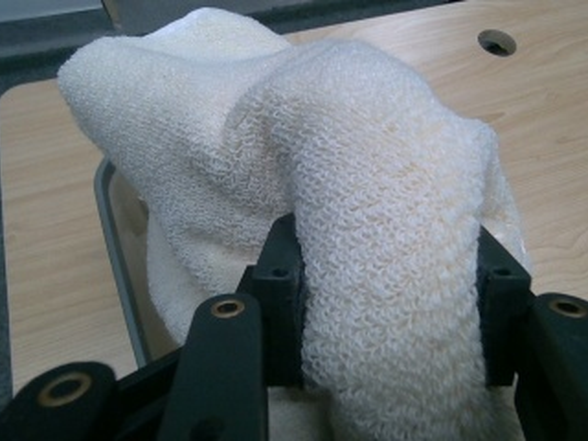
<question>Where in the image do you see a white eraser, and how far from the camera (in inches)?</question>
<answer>I don't see any white eraser in this image.</answer>
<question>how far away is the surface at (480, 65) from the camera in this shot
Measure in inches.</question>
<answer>Roughly 18 inches</answer>
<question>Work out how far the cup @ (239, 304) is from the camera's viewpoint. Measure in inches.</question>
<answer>This photo doesn't show any cup.</answer>
